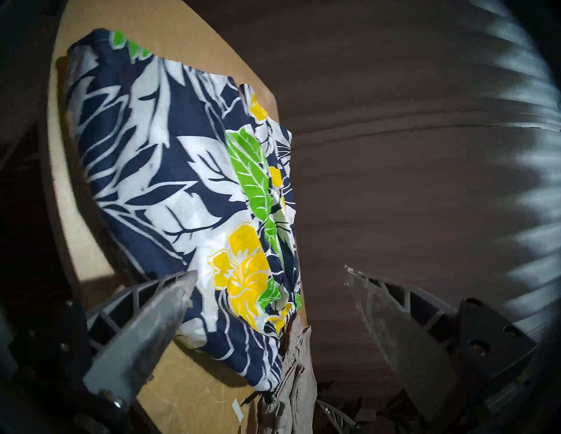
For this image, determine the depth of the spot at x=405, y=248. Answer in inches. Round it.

44 inches

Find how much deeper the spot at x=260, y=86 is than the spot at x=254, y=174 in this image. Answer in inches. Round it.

6 inches

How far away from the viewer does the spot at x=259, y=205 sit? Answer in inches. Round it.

14 inches

